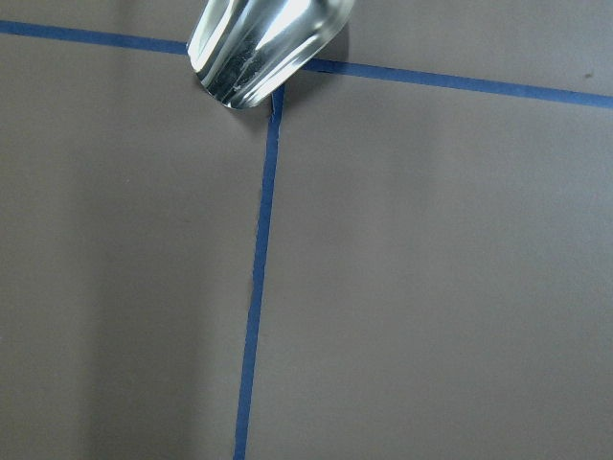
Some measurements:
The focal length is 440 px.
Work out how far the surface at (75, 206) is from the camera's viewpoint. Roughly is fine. 36 centimeters.
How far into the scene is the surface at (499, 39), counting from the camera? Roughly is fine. 37 centimeters.
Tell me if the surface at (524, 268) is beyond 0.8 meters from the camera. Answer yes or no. No.
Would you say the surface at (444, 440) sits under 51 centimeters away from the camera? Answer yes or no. Yes.
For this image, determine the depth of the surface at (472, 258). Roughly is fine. 38 centimeters.
